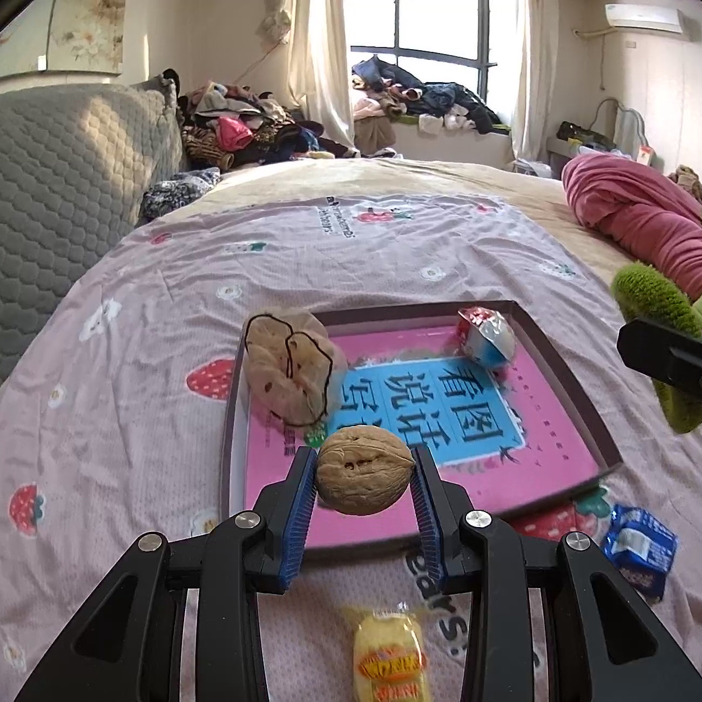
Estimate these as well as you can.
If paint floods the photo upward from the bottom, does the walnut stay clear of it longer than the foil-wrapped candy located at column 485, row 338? No
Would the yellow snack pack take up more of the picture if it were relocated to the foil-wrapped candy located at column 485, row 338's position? No
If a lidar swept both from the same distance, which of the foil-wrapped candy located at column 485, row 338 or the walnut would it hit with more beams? The foil-wrapped candy
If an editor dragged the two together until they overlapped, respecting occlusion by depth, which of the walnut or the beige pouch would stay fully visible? The walnut
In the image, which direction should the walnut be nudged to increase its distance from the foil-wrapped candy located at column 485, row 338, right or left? Left
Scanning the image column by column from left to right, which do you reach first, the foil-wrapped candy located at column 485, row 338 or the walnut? The walnut
